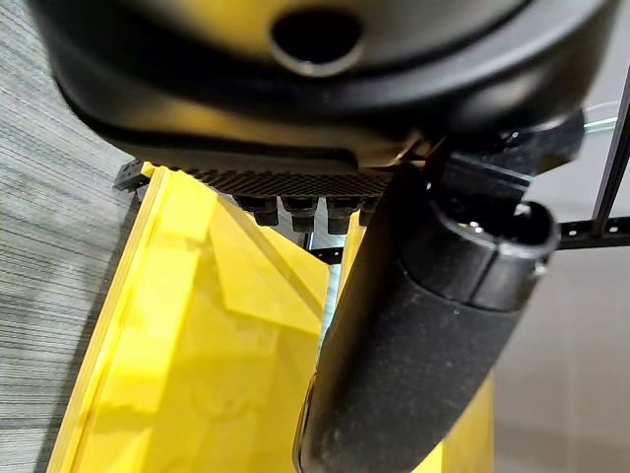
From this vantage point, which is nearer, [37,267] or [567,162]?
[567,162]

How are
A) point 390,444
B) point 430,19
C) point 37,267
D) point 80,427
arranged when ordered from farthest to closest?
point 37,267
point 80,427
point 390,444
point 430,19

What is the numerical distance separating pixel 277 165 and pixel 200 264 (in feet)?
1.45

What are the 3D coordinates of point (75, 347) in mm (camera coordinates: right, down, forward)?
(-436, 168, 506)

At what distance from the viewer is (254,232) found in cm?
53.5

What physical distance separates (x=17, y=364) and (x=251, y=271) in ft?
1.25

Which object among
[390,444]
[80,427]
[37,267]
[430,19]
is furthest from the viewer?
[37,267]

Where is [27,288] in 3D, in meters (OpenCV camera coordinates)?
(-0.479, 0.062, 0.464)

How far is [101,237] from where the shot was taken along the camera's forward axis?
0.54m

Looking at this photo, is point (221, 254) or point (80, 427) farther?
point (221, 254)

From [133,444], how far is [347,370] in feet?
1.52

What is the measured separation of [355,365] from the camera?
0.07 meters

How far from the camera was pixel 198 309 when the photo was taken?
1.497 ft

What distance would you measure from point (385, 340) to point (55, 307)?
63.7cm

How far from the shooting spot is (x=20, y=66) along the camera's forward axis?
0.46 meters

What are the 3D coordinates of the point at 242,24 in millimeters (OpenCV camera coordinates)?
(-13, -33, 43)

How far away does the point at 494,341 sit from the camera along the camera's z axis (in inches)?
2.52

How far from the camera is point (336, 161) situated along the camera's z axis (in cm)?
6.2

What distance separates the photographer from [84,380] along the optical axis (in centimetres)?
37.3

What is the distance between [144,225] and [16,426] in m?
0.38

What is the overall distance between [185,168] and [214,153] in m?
0.01

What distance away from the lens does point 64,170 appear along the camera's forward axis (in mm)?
505

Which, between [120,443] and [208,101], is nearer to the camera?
[208,101]
